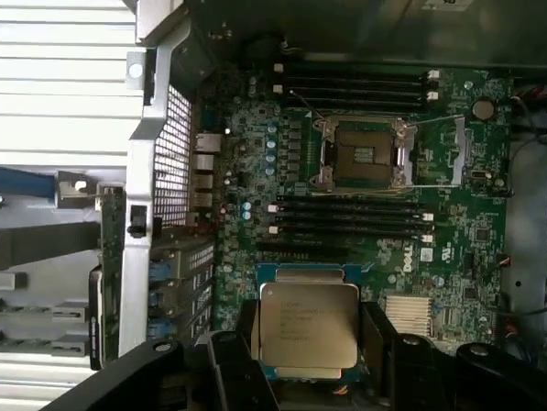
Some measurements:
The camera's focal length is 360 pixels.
- the cpu near (308,326) / pixel (164,194) distance: 17 centimeters
- the cpu near (308,326) depth (from camera): 14 centimeters
- pixel (48,346)-pixel (164,194) closer to camera: pixel (164,194)
- pixel (447,138) distance from viewpoint: 36 centimeters
- depth at pixel (125,203): 36 centimeters
- pixel (343,361) depth from viewpoint: 14 centimeters
- pixel (47,19) farther than pixel (200,305) by: 7 centimeters
